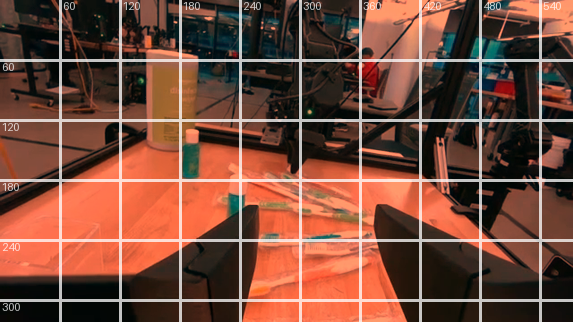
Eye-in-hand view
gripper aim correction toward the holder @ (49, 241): left 0.289 m, down 0.145 m
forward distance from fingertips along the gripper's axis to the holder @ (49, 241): 0.186 m
